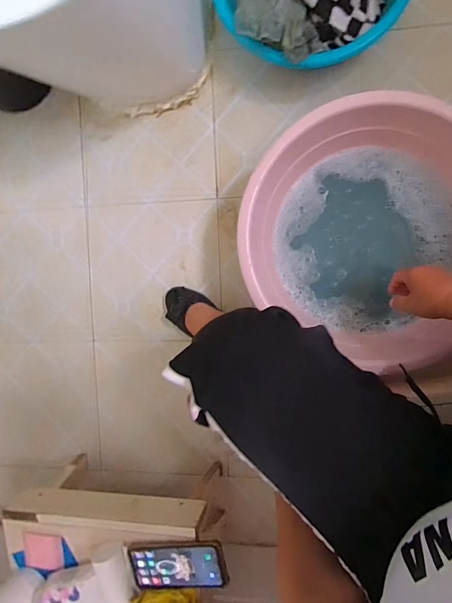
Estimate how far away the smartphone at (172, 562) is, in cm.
55.9
